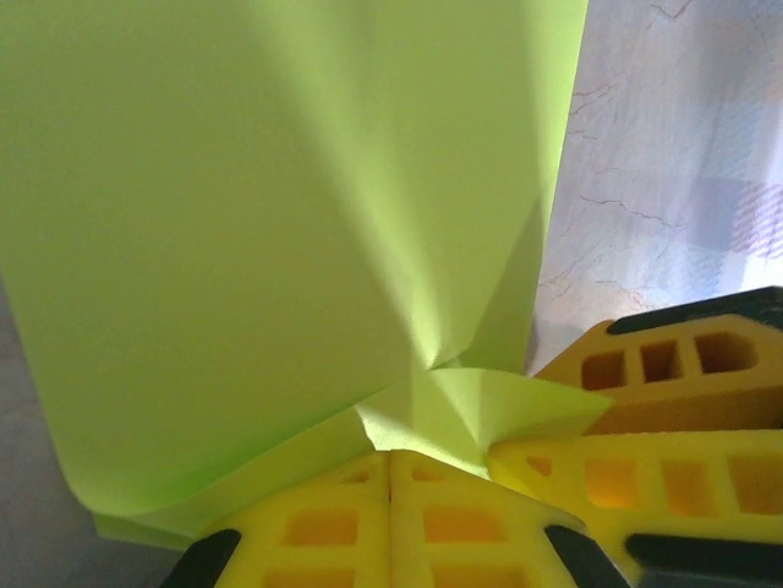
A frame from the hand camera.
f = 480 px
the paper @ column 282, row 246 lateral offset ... left 15 millimeters
